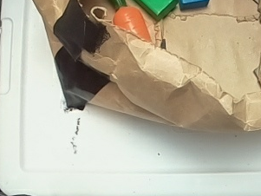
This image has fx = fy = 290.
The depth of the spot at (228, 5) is 295 millimetres.
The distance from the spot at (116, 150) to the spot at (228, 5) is 188 millimetres.
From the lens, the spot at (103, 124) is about 288 millimetres away.
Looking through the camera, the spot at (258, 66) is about 282 millimetres away.
